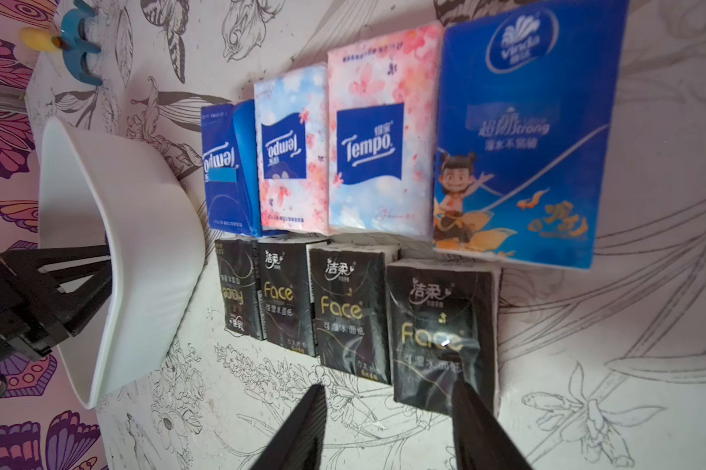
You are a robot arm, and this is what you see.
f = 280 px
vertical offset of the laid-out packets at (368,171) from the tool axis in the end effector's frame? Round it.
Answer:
Go 6 cm up.
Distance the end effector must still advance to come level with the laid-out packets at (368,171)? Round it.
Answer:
Something like 5 cm.
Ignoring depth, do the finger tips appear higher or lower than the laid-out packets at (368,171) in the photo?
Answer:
The finger tips are lower in the photo.
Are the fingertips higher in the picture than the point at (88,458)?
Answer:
Yes.
